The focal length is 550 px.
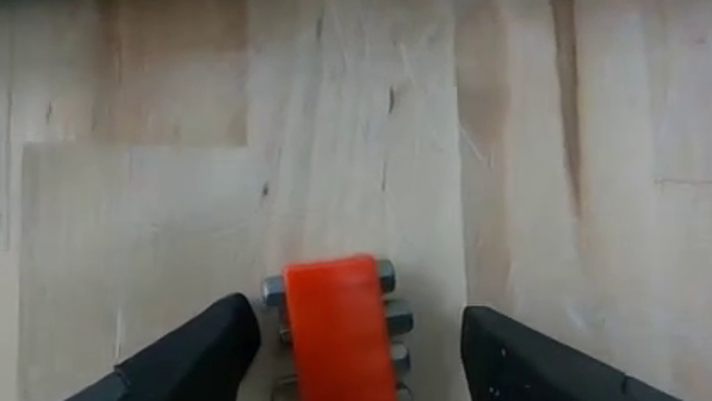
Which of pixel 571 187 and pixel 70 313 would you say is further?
pixel 571 187

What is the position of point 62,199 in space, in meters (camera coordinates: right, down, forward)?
(-0.055, 0.000, 0.098)

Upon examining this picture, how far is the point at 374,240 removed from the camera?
0.109 metres

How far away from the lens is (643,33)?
0.413ft

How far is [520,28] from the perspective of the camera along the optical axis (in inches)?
4.75

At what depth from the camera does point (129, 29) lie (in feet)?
0.345

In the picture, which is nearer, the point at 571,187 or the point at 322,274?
the point at 322,274

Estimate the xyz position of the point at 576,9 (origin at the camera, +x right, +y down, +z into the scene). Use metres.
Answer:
(0.046, -0.040, 0.124)

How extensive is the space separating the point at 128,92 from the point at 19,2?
0.027 metres

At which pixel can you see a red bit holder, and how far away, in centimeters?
(344, 391), 9.0 centimeters

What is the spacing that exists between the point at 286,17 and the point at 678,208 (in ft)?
0.297

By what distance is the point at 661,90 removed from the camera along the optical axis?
0.410 ft

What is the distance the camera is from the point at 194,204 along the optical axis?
10.3 cm

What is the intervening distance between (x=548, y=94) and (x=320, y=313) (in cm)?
6.7

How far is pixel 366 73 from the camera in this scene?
0.370 ft

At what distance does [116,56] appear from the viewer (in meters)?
0.104

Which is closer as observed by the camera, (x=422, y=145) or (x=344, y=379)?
(x=344, y=379)

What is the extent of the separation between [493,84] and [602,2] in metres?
0.031
